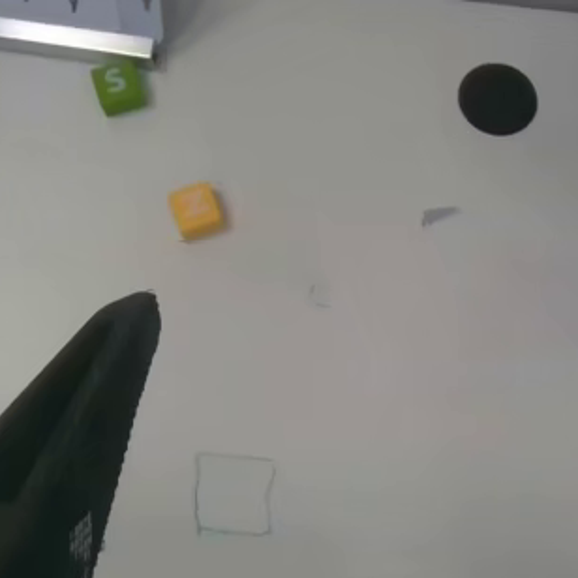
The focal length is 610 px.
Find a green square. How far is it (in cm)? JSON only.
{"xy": [117, 76], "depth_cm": 42.0}
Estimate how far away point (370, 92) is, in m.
0.44
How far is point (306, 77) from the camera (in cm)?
44.4
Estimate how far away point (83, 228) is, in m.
0.41
